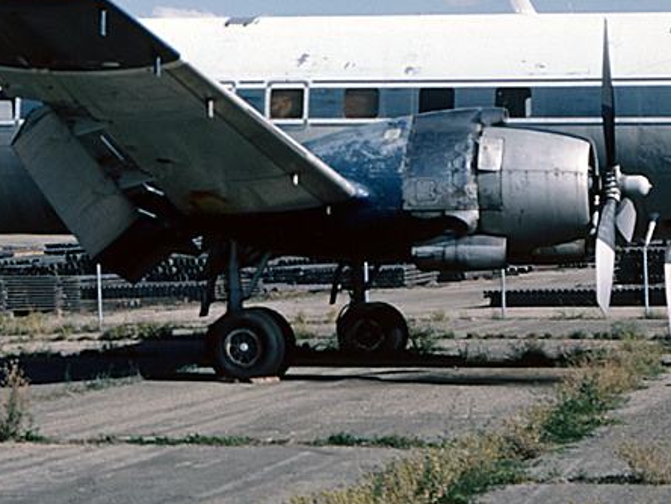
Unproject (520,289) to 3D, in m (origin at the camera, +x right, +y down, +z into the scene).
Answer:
(5.94, 1.18, 50.60)

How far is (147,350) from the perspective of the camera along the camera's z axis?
28151 millimetres

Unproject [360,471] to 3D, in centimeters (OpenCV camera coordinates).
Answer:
(20, 185, 1325)

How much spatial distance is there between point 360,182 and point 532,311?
2166 centimetres

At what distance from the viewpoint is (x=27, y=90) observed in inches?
737

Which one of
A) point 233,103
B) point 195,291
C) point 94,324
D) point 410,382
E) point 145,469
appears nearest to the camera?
point 145,469

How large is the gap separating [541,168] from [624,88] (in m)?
2.51

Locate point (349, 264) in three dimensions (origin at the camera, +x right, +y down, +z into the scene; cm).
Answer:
(20, 17, 2276)

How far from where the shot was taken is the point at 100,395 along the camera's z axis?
20.0 meters

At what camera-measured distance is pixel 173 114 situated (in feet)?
60.3

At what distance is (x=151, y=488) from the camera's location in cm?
1248

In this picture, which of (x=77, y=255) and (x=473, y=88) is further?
(x=77, y=255)

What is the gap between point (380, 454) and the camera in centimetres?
1429

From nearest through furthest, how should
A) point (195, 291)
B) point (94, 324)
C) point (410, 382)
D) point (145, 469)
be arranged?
point (145, 469) < point (410, 382) < point (94, 324) < point (195, 291)

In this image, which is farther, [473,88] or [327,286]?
[327,286]

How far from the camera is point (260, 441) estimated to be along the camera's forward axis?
1534 centimetres

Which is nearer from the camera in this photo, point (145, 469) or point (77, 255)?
point (145, 469)

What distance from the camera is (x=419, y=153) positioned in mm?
20347

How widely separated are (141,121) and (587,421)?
20.8 ft

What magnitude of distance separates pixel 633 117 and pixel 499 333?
11.3m

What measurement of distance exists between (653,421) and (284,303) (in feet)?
102

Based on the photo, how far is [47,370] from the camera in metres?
24.1

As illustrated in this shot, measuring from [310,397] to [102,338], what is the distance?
521 inches
